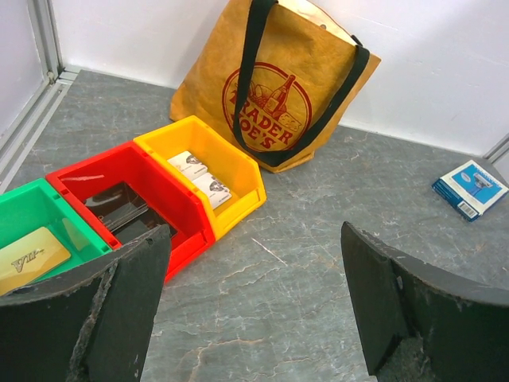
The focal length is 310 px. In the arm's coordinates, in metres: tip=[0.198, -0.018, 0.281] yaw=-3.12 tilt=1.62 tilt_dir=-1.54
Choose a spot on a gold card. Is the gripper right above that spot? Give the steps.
Gold card: at (29, 258)
Spot straight below the gripper: (187, 373)
Gap right in the picture ~ -0.200 m
Gap up in the picture ~ 0.104 m
Picture right, in the arm's axes = (cos(yaw), sin(yaw)) = (cos(-3.12), sin(-3.12)) = (-1.000, -0.022)
Picture up, in the arm's axes = (-sin(yaw), cos(yaw)) = (0.022, -1.000)
Move = gap right * picture right + gap up * picture up = -0.200 * (-1.000, -0.022) + 0.104 * (0.022, -1.000) = (0.202, -0.100) m
New position = tip + move = (0.198, -0.018) + (0.202, -0.100) = (0.400, -0.118) m
Distance to move = sqrt(0.202**2 + (-0.100)**2) = 0.225 m
Lined up (within 0.02 m)? 0.225 >= 0.02, so no
